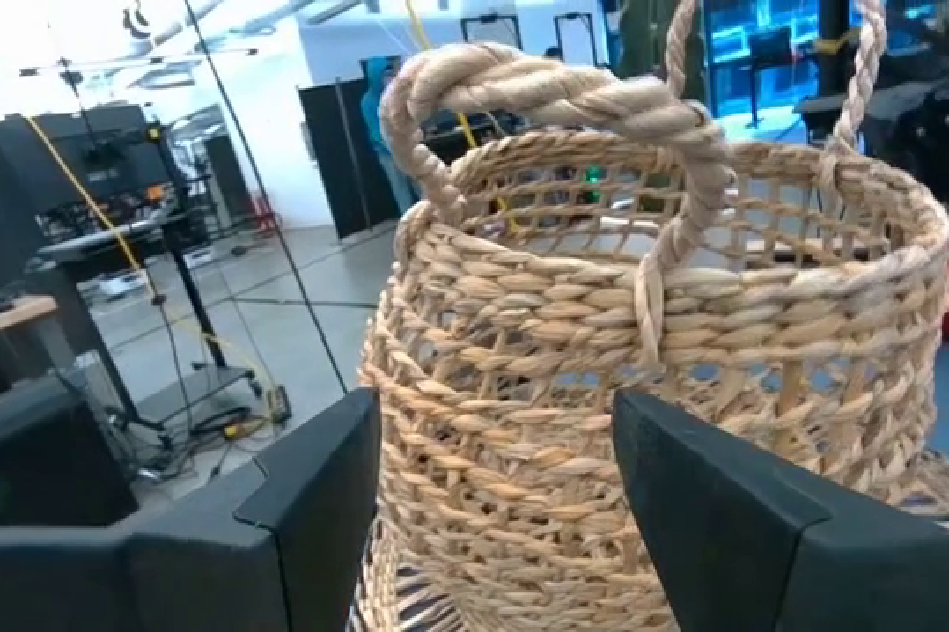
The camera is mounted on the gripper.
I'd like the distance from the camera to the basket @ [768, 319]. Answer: Roughly 7.4 inches
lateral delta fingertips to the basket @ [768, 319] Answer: Right 3.8 inches
